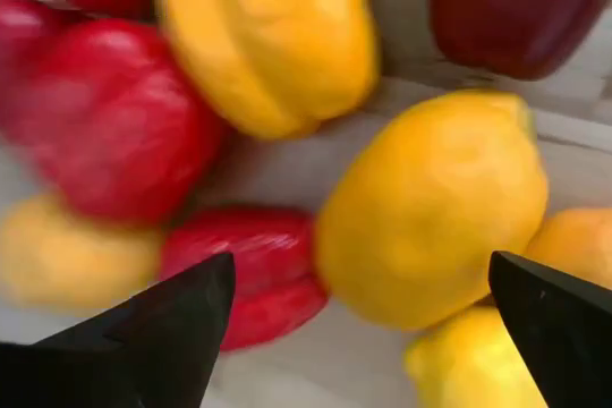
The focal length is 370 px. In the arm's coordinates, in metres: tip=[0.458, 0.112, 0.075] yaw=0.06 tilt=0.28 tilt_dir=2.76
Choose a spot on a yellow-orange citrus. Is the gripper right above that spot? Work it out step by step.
Yellow-orange citrus: pixel (436, 209)
Spot straight below the gripper: (374, 257)
Error right in the picture ≈ 0.018 m
Error up in the picture ≈ 0.016 m
Picture right, in the arm's axes = (cos(yaw), sin(yaw)) = (cos(0.06), sin(0.06)) = (0.998, 0.060)
Picture up, in the arm's axes = (-sin(yaw), cos(yaw)) = (-0.060, 0.998)
Move = error right × picture right + error up × picture up = 0.018 × (0.998, 0.060) + 0.016 × (-0.060, 0.998) = (0.017, 0.017) m
Target = tip + move = (0.458, 0.112) + (0.017, 0.017) = (0.475, 0.129) m
Length of the move = √(0.017² + 0.017²) = 0.024 m
Lined up (within 0.02 m)? 0.024 ≥ 0.02, so no
